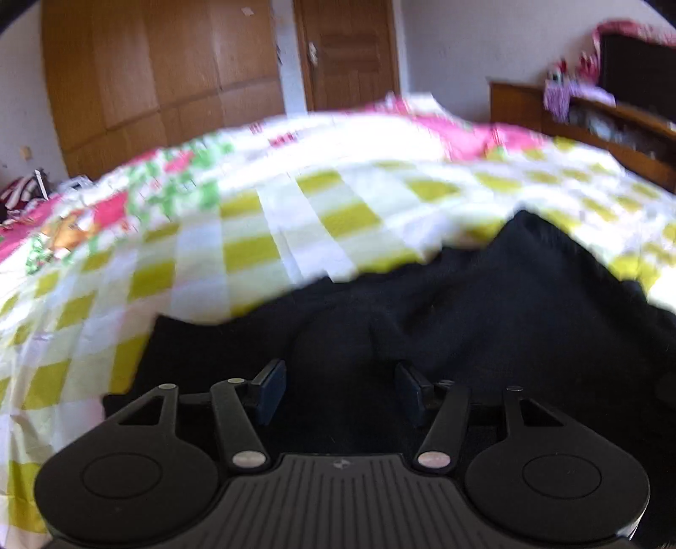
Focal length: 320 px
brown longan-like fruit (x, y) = not in this picture
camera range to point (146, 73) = 52.6 in
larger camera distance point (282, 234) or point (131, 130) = point (131, 130)
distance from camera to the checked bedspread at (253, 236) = 13.0 in
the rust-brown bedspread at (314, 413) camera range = rust-brown bedspread not found
